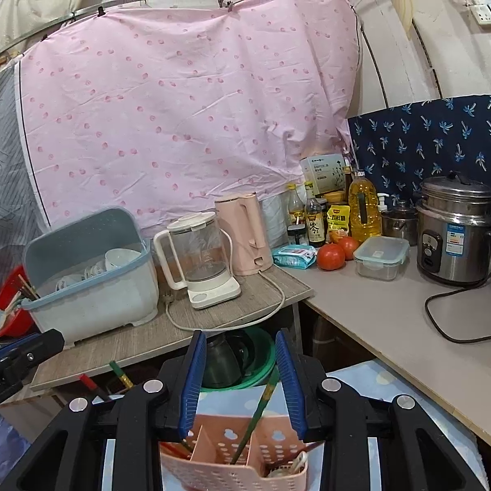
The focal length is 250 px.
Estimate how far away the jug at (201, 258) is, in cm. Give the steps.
Physical span ≈ 18.2 cm
Edge pixels: (163, 272), (224, 251)
Apparent span = √((224 − 163)² + (272 − 251)²) = 65 px
Distance from the camera = focal length × physical span ÷ apparent span = 250 × 18.2 ÷ 65 = 70.0 cm
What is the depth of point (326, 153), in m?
1.01
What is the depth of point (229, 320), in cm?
59.6
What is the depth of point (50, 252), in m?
0.65
